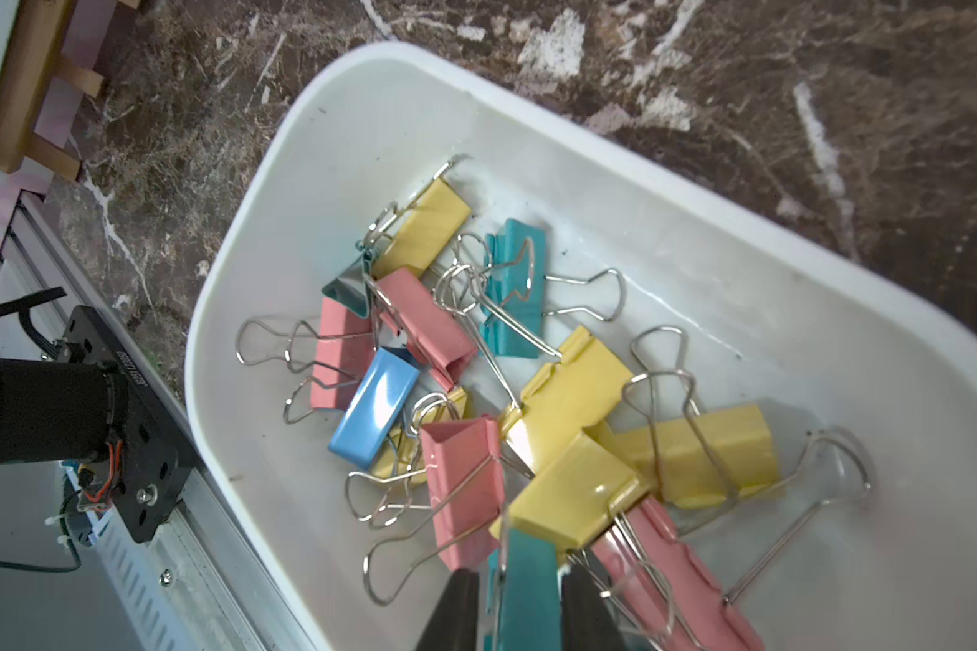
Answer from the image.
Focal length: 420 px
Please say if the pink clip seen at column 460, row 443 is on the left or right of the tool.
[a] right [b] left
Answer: b
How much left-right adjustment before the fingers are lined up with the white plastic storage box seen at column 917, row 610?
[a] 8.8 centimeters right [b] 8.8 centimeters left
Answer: a
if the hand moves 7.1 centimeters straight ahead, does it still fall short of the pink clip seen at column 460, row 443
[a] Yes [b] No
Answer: b
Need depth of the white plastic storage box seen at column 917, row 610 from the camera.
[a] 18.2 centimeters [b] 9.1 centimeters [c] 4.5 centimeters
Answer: b
